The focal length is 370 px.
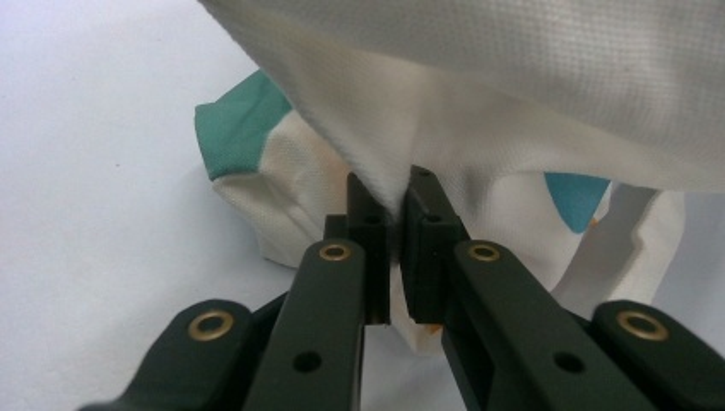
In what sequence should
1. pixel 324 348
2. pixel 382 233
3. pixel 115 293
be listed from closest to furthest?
pixel 324 348 < pixel 382 233 < pixel 115 293

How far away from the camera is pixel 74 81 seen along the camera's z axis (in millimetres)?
194

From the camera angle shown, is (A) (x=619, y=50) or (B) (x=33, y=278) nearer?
(A) (x=619, y=50)

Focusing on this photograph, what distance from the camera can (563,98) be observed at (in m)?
0.077

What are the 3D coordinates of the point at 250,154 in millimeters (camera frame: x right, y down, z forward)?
(-35, -16, 119)

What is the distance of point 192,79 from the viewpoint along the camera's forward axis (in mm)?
203

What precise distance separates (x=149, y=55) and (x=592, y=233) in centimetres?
25.3

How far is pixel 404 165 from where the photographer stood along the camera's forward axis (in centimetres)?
9.8

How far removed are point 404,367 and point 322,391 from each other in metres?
0.095

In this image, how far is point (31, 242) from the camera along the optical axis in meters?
0.144

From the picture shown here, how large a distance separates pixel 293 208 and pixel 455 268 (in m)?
0.054

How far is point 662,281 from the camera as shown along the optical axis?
6.45 inches

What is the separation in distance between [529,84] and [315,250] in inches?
2.07

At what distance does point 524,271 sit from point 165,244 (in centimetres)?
13.5

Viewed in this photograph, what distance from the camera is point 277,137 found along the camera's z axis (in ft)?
0.341

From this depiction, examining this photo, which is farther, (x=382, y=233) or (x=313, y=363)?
(x=382, y=233)

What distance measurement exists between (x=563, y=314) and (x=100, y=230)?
16.6cm

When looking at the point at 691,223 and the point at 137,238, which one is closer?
the point at 137,238

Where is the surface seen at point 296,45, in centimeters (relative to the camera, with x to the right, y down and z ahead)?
(-1.2, -3.0, 7.0)

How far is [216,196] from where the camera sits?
16.4 cm

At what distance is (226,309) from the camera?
0.212ft

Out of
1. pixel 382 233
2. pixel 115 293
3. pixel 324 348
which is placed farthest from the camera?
pixel 115 293

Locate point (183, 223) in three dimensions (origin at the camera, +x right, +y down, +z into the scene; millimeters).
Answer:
(-74, 8, 155)
